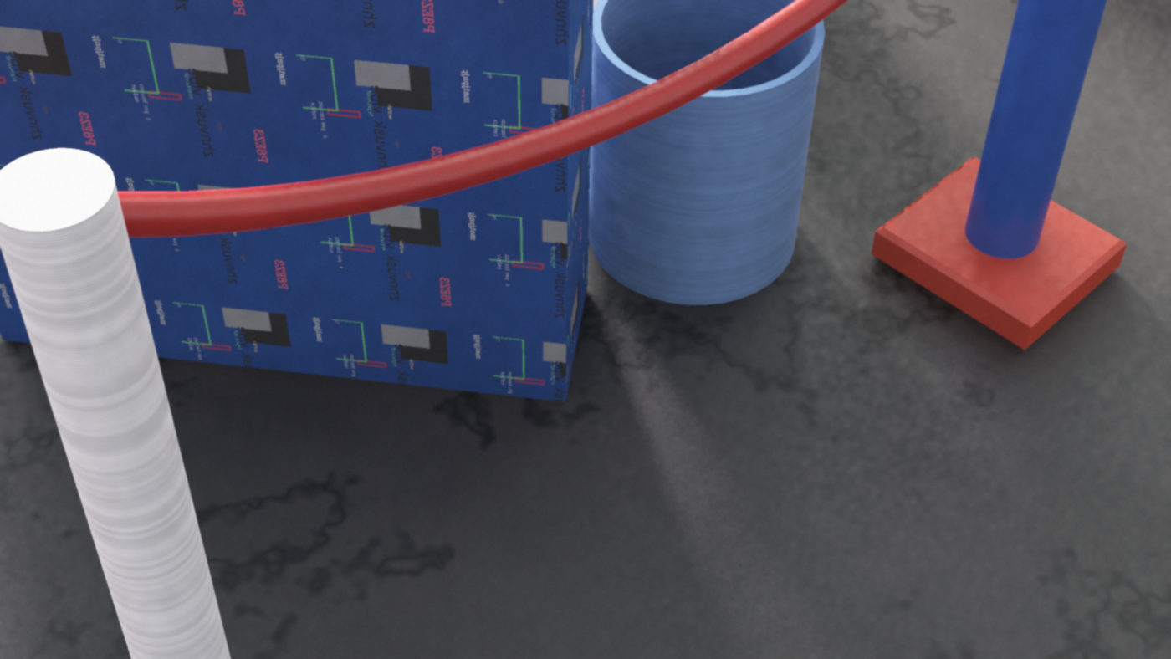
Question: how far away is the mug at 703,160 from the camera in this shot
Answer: approx. 0.555 metres

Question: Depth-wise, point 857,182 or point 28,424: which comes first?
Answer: point 28,424

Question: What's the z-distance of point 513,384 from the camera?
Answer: approx. 0.566 metres

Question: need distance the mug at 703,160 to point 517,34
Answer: approx. 0.110 metres

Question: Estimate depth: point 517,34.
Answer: approx. 0.464 metres

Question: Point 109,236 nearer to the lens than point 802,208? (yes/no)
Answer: yes

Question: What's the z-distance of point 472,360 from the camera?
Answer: approx. 0.561 metres

